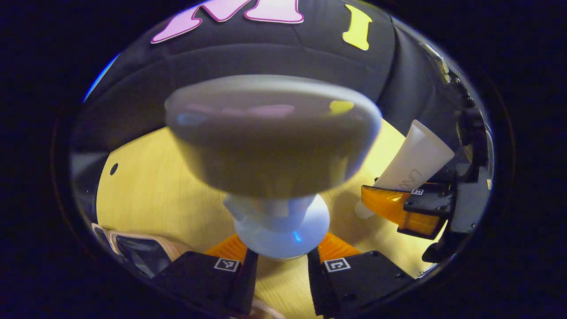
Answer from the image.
Is the spot at x=340, y=209 nearer to the camera than the spot at x=302, y=268, or the other way round?
(1) the spot at x=340, y=209
(2) the spot at x=302, y=268
=> 2
Is the spot at x=238, y=66 nearer to the camera than the spot at x=374, y=248, or the other way round?
(1) the spot at x=374, y=248
(2) the spot at x=238, y=66
=> 1
Is the spot at x=331, y=223 nearer to the camera than the spot at x=380, y=83, or the other way round?
(1) the spot at x=380, y=83
(2) the spot at x=331, y=223
=> 2
Next, the distance between the spot at x=331, y=223 and the spot at x=238, y=66.
(1) 36.5 in
(2) 80.0 in
(3) 16.6 in
=> 3
Could you check if the spot at x=195, y=192 is closer to the camera than 20 in?
(1) Yes
(2) No
=> 1
Estimate the real-world distance between the spot at x=374, y=248 and the spot at x=195, y=192.
(1) 13.5 in
(2) 66.7 in
(3) 39.1 in
(4) 22.9 in
=> 1
Length of the straight line joining the spot at x=340, y=209 and the spot at x=302, y=268?
(1) 5.0 in
(2) 3.4 in
=> 1
